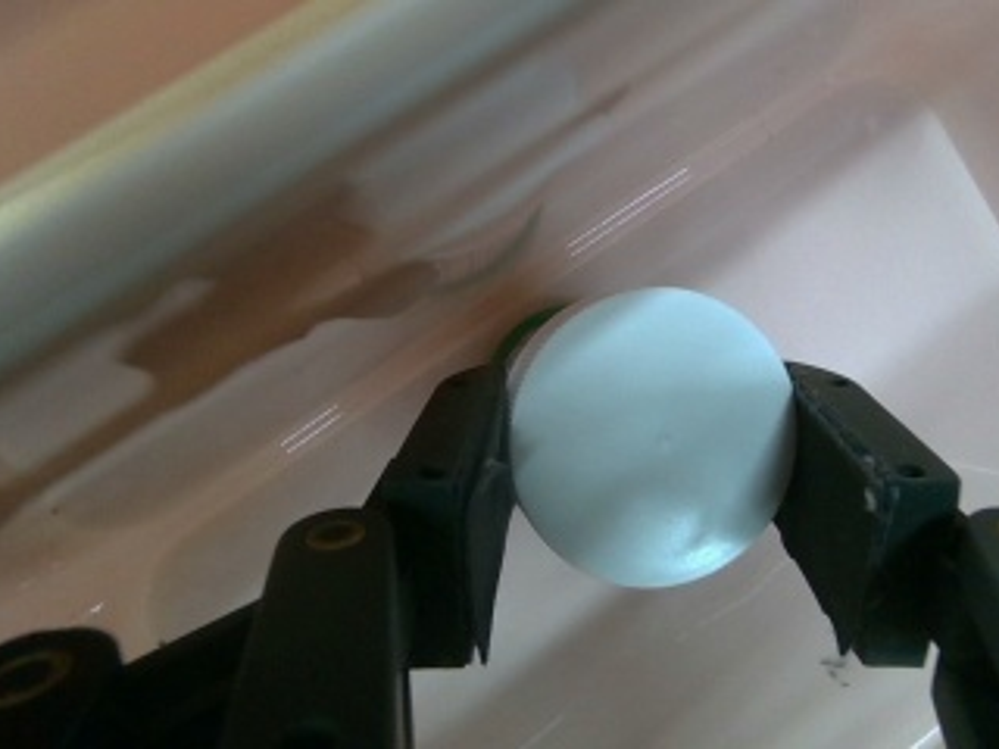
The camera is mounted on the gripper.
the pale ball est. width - 4 centimetres.
